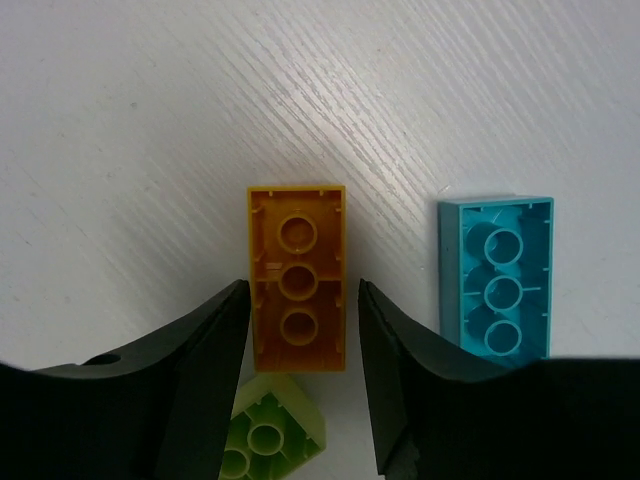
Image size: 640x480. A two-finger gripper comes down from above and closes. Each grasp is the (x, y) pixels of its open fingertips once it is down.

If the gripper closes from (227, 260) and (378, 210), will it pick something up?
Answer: Yes

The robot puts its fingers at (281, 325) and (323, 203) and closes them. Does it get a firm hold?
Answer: No

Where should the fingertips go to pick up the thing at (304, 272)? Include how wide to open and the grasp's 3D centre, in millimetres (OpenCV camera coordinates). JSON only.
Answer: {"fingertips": [[228, 270], [372, 268]], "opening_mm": 54, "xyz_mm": [-7, 9, 146]}

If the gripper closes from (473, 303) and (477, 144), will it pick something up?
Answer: No

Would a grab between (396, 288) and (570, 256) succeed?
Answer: Yes

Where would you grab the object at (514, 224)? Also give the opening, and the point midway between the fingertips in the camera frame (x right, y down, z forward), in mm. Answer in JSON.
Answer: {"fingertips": [[411, 279], [554, 269]], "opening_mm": 55, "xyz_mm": [62, 11, 148]}

